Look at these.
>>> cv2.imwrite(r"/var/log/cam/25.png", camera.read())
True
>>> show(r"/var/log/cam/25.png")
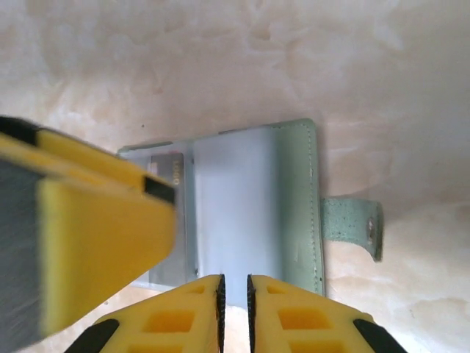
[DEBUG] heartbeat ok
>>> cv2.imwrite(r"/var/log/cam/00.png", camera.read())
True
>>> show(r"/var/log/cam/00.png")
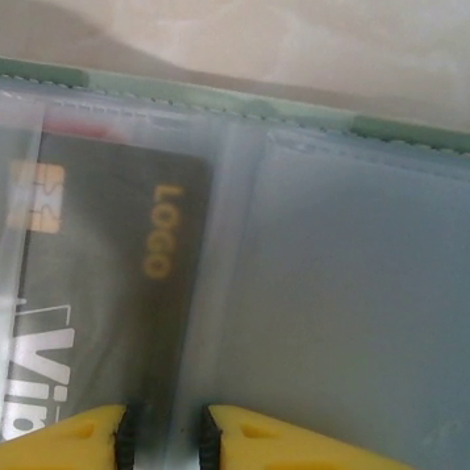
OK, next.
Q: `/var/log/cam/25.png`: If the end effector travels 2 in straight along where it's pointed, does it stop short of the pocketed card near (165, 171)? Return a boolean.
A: true
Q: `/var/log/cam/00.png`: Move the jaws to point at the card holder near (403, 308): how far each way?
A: That's 1.3 in to the right and 1.2 in up.
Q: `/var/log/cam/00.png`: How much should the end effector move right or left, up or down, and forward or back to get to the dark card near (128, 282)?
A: Estimate: 0.3 in to the left, 1.0 in up and 0.4 in forward.
